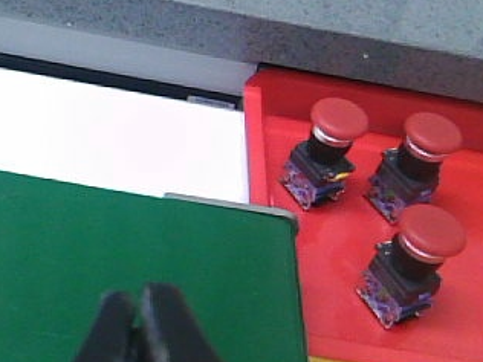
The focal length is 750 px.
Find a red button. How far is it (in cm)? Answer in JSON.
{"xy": [431, 232], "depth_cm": 42.8}
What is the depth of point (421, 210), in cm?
44.0
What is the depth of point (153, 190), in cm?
52.6
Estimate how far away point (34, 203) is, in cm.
40.6
